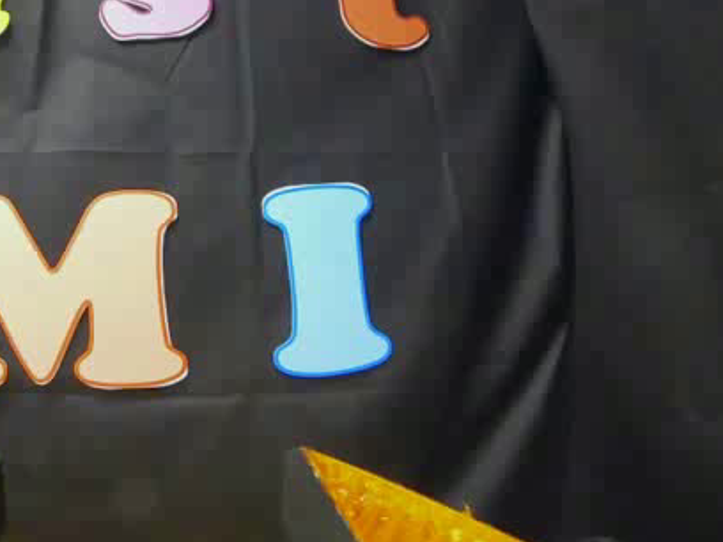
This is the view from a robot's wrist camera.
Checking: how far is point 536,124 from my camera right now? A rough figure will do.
Around 101 centimetres.

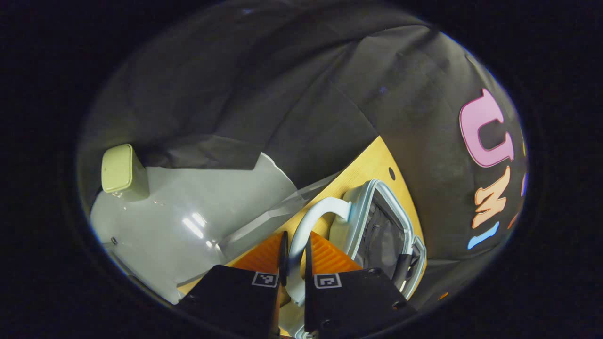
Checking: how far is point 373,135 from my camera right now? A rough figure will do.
Around 58 centimetres.

